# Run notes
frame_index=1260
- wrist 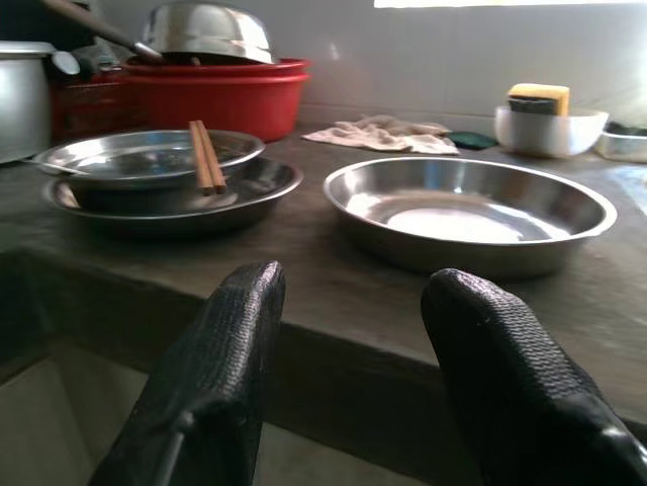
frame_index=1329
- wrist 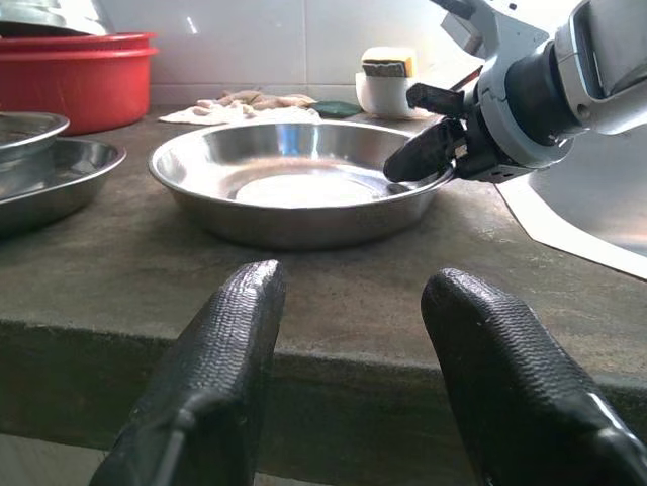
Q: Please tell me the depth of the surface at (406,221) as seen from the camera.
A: 232 mm
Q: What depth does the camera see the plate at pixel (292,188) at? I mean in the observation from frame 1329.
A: 299 mm
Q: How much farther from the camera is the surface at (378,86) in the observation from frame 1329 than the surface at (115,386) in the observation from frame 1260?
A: 226 mm
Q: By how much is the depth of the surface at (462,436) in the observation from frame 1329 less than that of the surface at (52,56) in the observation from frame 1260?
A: 437 mm
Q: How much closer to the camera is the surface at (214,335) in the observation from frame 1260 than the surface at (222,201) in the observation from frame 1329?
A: 127 mm
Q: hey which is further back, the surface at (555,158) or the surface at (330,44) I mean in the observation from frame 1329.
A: the surface at (330,44)
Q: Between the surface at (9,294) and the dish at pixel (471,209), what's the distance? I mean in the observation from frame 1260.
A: 345 mm
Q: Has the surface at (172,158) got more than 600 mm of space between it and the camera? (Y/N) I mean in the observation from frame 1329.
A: N
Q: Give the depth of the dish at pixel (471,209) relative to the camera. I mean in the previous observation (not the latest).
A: 339 mm
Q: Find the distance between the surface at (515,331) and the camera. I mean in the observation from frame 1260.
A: 68 mm
